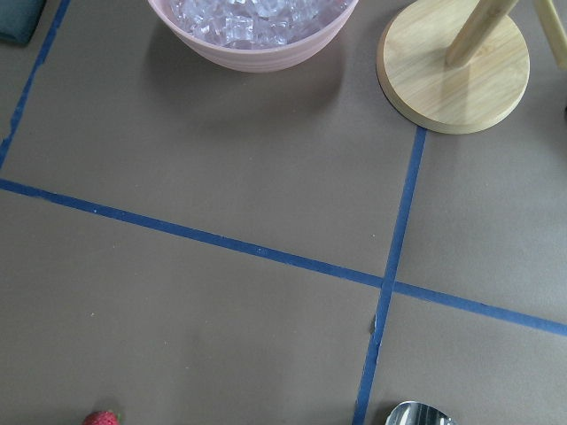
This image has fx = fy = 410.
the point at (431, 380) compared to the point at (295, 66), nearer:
The point at (431, 380)
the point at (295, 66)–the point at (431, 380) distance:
12.8 inches
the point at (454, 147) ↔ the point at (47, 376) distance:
17.2 inches
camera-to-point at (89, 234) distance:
15.5 inches
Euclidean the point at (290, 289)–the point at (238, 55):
8.2 inches
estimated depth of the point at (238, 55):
12.9 inches
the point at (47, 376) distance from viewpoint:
14.5 inches
